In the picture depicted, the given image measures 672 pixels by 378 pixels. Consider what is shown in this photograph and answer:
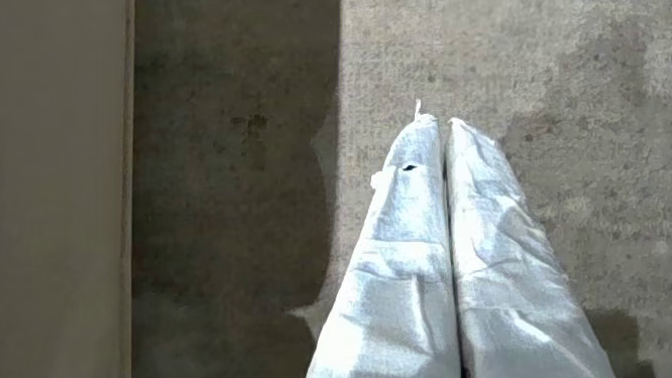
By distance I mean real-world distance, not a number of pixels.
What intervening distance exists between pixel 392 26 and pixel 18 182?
38.5cm

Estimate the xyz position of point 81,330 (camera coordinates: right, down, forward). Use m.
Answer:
(-0.128, 0.071, 0.341)

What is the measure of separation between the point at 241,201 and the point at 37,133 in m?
0.316

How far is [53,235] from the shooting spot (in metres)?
0.302

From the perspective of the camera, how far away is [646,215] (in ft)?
1.890

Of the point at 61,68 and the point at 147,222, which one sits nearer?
the point at 61,68

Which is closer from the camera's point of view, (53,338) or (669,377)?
(53,338)

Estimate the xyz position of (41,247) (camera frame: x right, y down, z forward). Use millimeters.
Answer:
(-126, 25, 290)

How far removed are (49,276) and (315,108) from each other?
324mm

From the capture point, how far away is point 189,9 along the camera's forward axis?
0.584m

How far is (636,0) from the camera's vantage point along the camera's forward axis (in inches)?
22.26

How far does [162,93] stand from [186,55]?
39 millimetres

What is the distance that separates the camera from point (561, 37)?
0.571 meters

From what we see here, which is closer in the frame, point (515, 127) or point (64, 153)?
point (64, 153)

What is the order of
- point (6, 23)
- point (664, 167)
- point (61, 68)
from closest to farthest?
1. point (6, 23)
2. point (61, 68)
3. point (664, 167)

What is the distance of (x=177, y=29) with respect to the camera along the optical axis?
585 mm

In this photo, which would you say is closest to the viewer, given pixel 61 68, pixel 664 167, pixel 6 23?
pixel 6 23

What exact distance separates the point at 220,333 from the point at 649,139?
0.423 metres

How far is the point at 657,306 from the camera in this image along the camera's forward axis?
1.905 ft

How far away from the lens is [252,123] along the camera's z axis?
0.587 meters

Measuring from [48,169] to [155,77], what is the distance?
0.308 meters

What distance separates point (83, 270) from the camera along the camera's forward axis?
13.46 inches

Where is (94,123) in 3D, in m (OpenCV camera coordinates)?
(-0.125, -0.034, 0.349)
